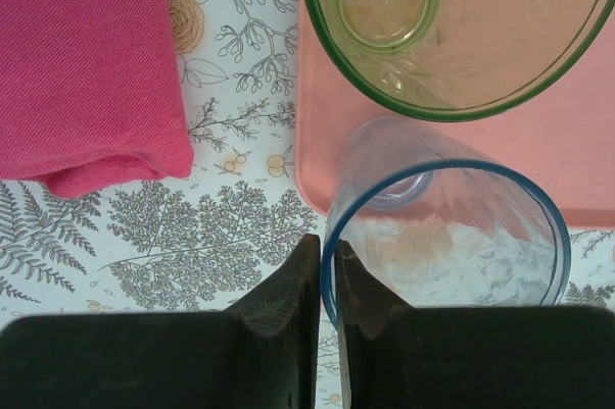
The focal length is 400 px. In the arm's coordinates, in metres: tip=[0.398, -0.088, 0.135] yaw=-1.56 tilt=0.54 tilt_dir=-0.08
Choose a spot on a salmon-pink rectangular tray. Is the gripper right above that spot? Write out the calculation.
Salmon-pink rectangular tray: pixel (579, 140)
Going straight down, the gripper lands at: (326, 244)
Gap right in the picture ~ 0.173 m
Gap up in the picture ~ 0.013 m
Picture right, in the arm's axes = (cos(yaw), sin(yaw)) = (cos(-1.56), sin(-1.56)) = (0.011, -1.000)
Picture up, in the arm's axes = (-sin(yaw), cos(yaw)) = (1.000, 0.011)
Move = gap right * picture right + gap up * picture up = 0.173 * (0.011, -1.000) + 0.013 * (1.000, 0.011) = (0.015, -0.173) m
Target = tip + move = (0.398, -0.088) + (0.015, -0.173) = (0.413, -0.261) m
Length of the move = sqrt(0.015**2 + (-0.173)**2) = 0.174 m
Lined up (within 0.02 m)? 0.174 >= 0.02, so no
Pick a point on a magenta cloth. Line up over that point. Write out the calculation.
Magenta cloth: pixel (92, 107)
Going straight down, the gripper lands at: (326, 244)
Gap right in the picture ~ -0.120 m
Gap up in the picture ~ 0.042 m
Picture right, in the arm's axes = (cos(yaw), sin(yaw)) = (cos(-1.56), sin(-1.56)) = (0.011, -1.000)
Picture up, in the arm's axes = (-sin(yaw), cos(yaw)) = (1.000, 0.011)
Move = gap right * picture right + gap up * picture up = -0.120 * (0.011, -1.000) + 0.042 * (1.000, 0.011) = (0.041, 0.120) m
Target = tip + move = (0.398, -0.088) + (0.041, 0.120) = (0.439, 0.032) m
Length of the move = sqrt(0.041**2 + 0.120**2) = 0.127 m
Lined up already (within 0.02 m)? 0.127 >= 0.02, so no
